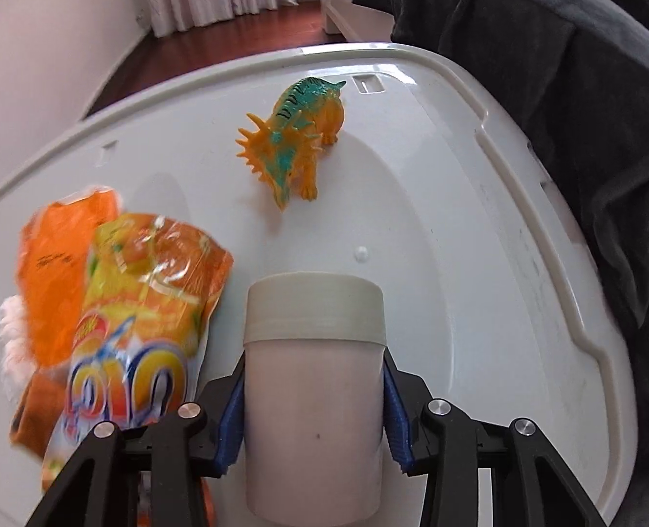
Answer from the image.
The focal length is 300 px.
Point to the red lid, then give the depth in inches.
I don't see a red lid.

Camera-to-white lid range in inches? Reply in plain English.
Its depth is about 5.6 in.

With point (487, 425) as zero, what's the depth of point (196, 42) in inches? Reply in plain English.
Depth difference is 40.3 in.

